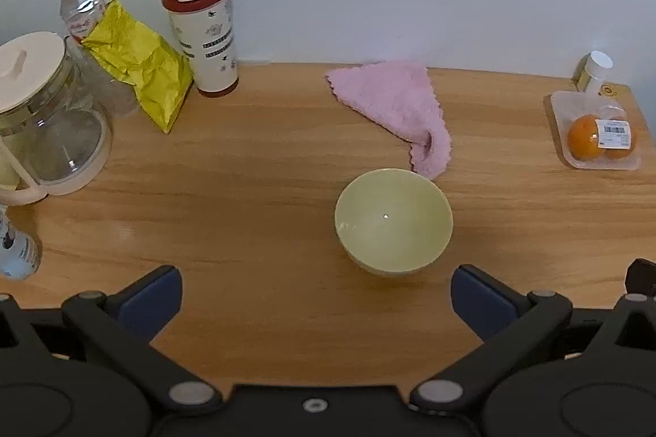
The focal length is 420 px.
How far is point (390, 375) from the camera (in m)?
0.395
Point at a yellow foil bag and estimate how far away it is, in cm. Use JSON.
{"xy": [125, 45], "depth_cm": 52.2}
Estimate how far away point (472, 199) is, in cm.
50.4
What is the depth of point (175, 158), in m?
0.572
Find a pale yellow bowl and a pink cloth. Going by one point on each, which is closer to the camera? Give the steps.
Pale yellow bowl: at (395, 220), depth ≈ 45.7 cm
Pink cloth: at (395, 94), depth ≈ 59.5 cm
Comparison: 45.7 < 59.5
Answer: pale yellow bowl
